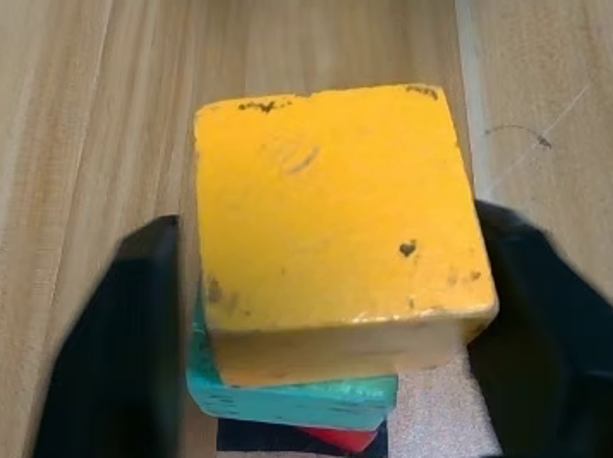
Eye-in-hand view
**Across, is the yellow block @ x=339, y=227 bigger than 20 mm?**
yes

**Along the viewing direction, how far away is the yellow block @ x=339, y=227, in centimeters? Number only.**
10.1

